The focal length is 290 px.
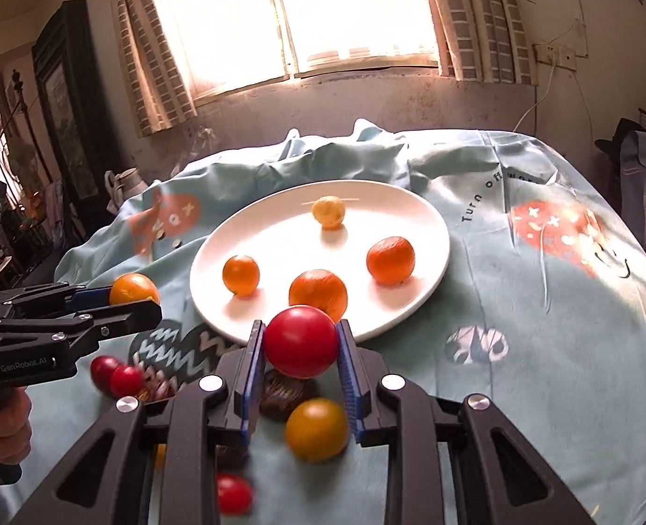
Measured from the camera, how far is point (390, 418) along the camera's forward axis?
0.223 feet

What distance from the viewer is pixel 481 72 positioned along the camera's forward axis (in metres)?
0.594

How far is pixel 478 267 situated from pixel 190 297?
27.8 cm

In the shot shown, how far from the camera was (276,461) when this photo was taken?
14.9 cm

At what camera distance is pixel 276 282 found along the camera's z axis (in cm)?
27.8

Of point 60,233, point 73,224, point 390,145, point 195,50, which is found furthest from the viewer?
point 73,224

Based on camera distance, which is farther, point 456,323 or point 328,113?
point 328,113

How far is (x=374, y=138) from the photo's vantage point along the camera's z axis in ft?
1.771

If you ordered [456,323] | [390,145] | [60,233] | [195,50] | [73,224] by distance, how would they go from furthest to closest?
[73,224] → [60,233] → [195,50] → [390,145] → [456,323]

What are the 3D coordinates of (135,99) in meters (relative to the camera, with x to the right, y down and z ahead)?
(-0.764, -0.674, 0.858)

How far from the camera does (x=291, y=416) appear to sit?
0.150 metres

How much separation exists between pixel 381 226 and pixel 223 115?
42.00 inches

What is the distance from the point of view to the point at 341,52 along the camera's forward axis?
0.817m

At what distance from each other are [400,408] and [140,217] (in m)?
0.458

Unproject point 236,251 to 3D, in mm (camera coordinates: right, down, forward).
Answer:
(-100, -12, 322)

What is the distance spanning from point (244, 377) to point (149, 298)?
0.366 ft

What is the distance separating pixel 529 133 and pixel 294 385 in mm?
1103

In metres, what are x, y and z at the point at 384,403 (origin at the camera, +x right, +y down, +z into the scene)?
(0.018, 0.040, 0.074)

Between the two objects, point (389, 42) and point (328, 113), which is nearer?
point (389, 42)

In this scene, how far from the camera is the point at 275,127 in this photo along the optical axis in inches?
41.70

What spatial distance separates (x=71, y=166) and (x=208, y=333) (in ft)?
5.981

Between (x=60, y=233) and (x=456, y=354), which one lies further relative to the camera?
(x=60, y=233)

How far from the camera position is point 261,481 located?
139mm
